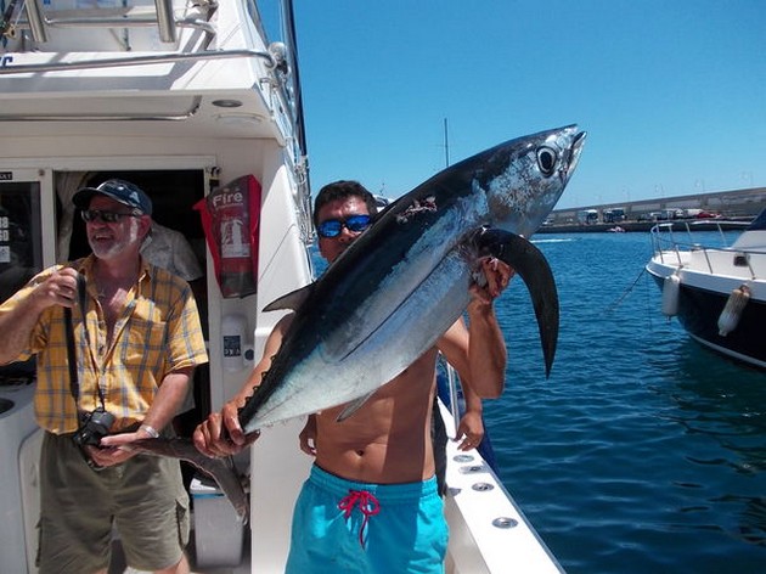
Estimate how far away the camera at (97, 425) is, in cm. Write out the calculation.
Edge pixels: (74, 438), (115, 418)
Real size ≈ 13.9 cm
Size in pixels = √((115 − 74)² + (438 − 418)²) = 46 px
Focal length ≈ 620 px
Depth = focal length × real size / size in pixels = 620 × 13.9 / 46 = 187.3 cm
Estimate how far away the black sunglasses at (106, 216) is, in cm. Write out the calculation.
Edge pixels: (81, 214), (138, 216)
Real size ≈ 18.4 cm
Size in pixels = √((138 − 81)² + (216 − 214)²) = 57 px
Depth = focal length × real size / size in pixels = 620 × 18.4 / 57 = 200.1 cm
